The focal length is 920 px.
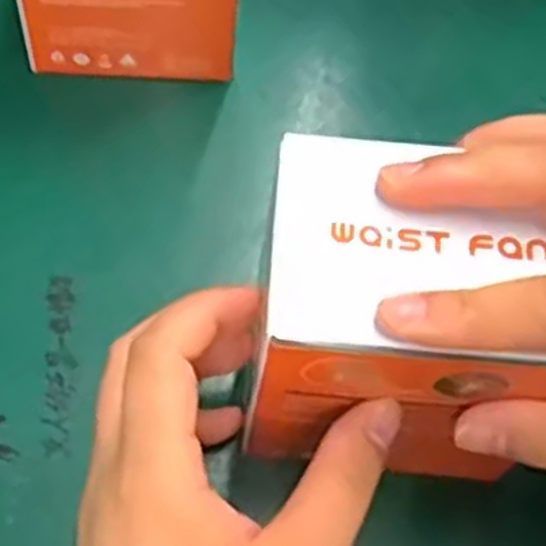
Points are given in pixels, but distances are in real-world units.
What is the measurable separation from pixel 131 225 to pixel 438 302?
16.3 centimetres

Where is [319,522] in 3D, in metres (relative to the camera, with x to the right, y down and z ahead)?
(0.011, 0.062, 0.242)

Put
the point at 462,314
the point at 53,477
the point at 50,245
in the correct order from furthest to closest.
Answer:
the point at 50,245
the point at 53,477
the point at 462,314

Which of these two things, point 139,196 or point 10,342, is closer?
point 10,342

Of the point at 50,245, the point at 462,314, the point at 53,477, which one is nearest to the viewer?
the point at 462,314

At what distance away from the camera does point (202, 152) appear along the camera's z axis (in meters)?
0.38

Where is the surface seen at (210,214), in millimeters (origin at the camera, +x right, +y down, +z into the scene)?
(-25, -24, 371)

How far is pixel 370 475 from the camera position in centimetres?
25.1

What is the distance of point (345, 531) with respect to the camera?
244mm

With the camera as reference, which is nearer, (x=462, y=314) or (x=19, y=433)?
(x=462, y=314)

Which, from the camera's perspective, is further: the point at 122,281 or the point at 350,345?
the point at 122,281

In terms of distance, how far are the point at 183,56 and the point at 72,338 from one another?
0.13 metres

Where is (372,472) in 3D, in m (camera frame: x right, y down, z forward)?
(0.026, 0.052, 0.252)

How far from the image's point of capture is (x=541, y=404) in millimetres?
249

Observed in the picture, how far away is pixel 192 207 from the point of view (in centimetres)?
37.0

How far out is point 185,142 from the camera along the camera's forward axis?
0.38m

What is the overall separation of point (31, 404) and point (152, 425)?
0.318 ft

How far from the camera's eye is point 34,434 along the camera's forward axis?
1.038ft

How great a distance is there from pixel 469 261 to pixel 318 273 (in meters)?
0.04

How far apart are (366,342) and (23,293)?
15.5 cm

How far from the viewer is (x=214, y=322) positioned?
10.11 inches

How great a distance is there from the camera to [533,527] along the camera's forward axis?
12.42 inches
